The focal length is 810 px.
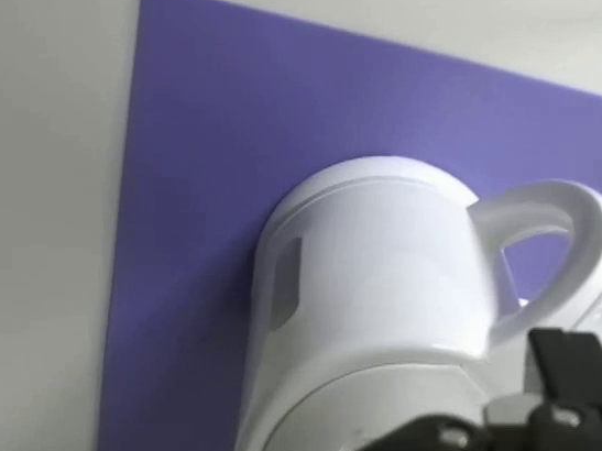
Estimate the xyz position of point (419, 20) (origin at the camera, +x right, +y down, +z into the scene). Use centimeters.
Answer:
(5.8, -9.9, 39.6)

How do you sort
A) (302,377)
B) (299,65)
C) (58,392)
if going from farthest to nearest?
(58,392)
(299,65)
(302,377)

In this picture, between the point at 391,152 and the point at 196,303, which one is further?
the point at 196,303

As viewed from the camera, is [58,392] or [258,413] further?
[58,392]

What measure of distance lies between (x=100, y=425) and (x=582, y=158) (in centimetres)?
31.8

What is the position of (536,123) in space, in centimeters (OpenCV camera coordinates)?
(12.2, -5.3, 41.0)

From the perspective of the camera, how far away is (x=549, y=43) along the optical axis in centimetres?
39.5

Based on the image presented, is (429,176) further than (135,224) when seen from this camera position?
No

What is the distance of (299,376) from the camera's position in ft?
0.890

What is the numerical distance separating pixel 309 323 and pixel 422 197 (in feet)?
0.371

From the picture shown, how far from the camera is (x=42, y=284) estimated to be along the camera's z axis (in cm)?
46.0

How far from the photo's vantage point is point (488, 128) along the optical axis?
412mm

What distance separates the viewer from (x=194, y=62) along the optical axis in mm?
409

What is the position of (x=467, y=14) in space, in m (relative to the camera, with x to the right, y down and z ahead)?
(0.081, -0.102, 0.393)

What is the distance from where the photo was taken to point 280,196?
43.2cm

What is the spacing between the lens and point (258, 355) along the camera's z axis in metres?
0.313

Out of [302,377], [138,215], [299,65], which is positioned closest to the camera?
[302,377]

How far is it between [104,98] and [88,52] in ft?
0.073

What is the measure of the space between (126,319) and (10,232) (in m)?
0.073

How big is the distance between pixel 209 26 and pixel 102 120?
72 millimetres

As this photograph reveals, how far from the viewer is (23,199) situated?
0.442 meters

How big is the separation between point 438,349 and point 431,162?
175 millimetres

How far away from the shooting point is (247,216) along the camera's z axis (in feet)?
1.434
